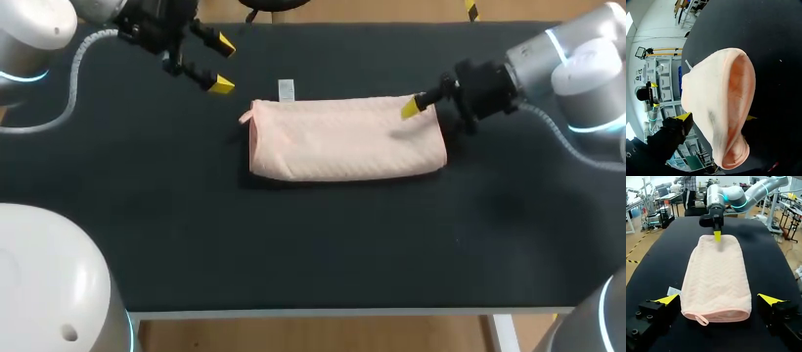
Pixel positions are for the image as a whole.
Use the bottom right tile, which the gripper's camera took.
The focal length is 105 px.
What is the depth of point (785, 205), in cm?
166.7
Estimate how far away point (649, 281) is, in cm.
31.2
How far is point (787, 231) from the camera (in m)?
1.974
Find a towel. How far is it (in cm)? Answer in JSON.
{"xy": [715, 277], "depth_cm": 31.0}
